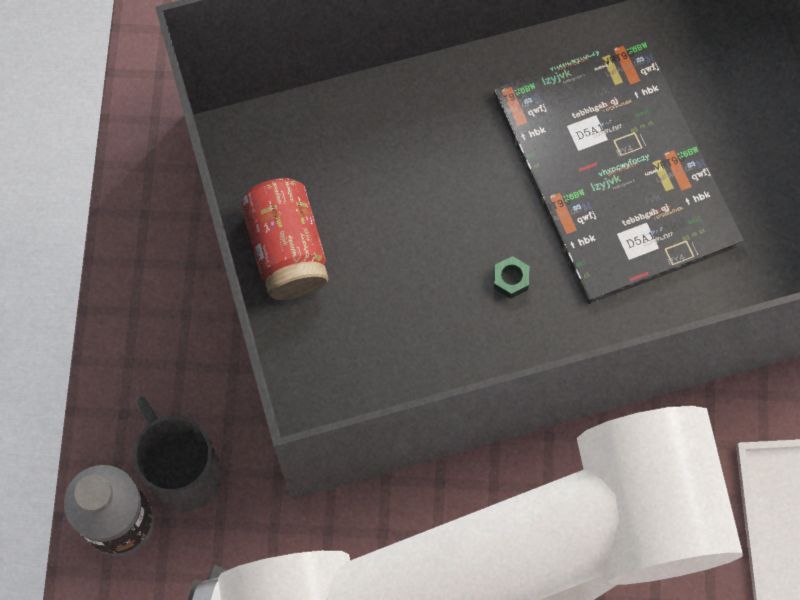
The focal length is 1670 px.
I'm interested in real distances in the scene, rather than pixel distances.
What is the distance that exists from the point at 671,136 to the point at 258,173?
0.400m

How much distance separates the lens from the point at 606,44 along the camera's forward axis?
1.655 metres

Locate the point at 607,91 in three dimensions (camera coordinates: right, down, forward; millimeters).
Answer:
(202, -203, 1623)

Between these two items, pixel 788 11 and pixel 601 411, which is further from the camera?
pixel 788 11

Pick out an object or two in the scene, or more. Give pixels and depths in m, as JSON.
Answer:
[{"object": "book", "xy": [617, 168], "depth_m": 1.598}, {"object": "bottle", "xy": [109, 510], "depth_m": 1.400}]

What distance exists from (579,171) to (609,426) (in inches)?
24.83

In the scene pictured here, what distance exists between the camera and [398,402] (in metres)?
1.544

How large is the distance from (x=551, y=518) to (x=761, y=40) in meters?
0.810

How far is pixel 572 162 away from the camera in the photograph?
1.600 metres

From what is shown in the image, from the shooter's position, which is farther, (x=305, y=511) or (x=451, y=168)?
(x=451, y=168)

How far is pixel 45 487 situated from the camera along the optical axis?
90.09 inches

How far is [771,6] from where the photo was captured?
5.469 feet

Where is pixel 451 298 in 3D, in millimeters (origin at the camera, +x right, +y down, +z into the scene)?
(49, -1, 1574)

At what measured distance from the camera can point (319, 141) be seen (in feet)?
5.327

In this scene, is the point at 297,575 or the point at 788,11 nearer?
the point at 297,575

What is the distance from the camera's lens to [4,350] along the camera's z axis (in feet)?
7.703

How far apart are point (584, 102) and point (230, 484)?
1.642 ft

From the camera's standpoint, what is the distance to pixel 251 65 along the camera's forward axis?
61.78 inches
